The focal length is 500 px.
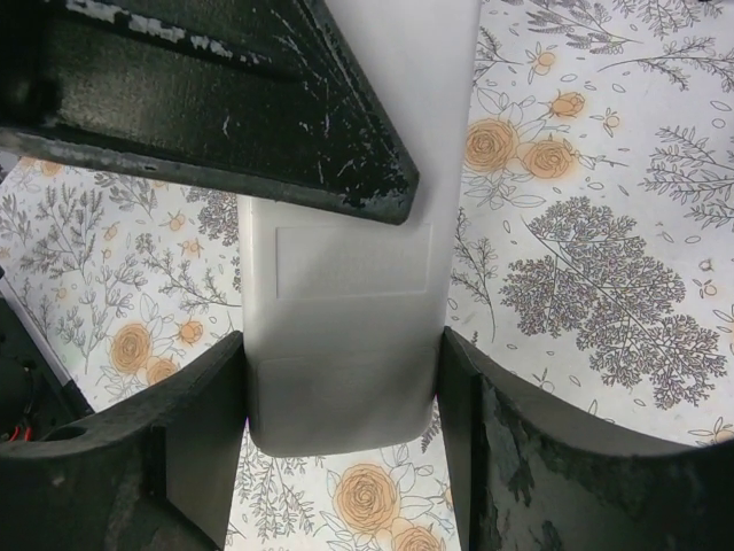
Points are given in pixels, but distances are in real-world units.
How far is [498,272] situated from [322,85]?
0.773 ft

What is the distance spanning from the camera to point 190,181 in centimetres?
9.0

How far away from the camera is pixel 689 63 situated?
12.18 inches

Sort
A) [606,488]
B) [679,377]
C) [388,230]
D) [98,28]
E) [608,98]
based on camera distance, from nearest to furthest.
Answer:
[606,488], [98,28], [388,230], [679,377], [608,98]

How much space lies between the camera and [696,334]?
10.61 inches

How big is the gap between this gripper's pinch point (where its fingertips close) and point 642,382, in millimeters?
201

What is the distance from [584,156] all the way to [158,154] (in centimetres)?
28.9

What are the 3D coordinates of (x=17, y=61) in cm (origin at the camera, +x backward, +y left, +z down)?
(-7.2, 5.3, -3.2)

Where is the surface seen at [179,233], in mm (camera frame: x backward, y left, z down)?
(-392, 151, -34)

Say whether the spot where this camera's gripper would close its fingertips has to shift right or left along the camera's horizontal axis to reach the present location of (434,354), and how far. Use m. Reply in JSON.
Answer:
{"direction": "right", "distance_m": 0.025}

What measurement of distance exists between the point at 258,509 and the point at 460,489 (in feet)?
0.794

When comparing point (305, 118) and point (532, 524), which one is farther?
point (305, 118)

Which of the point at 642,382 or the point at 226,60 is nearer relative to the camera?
the point at 226,60

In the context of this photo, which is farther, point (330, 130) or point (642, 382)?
point (642, 382)

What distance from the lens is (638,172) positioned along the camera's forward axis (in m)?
0.301

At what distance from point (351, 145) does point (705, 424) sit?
25.8cm

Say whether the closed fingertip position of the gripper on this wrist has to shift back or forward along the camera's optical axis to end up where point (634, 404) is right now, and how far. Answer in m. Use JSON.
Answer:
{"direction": "forward", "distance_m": 0.120}

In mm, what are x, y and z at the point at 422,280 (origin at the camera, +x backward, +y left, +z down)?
(-121, -13, 1)

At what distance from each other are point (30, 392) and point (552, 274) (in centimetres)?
39.6

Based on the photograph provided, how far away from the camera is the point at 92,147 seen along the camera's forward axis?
0.078 metres

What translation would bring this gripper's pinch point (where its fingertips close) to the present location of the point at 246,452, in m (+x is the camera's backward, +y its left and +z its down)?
(-0.178, 0.074, 0.099)

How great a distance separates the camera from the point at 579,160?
1.027 ft

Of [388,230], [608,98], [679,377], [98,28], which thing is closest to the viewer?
[98,28]

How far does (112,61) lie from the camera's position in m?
0.080

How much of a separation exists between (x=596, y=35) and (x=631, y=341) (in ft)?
0.663

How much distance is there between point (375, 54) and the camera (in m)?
0.099

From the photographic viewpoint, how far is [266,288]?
0.114m
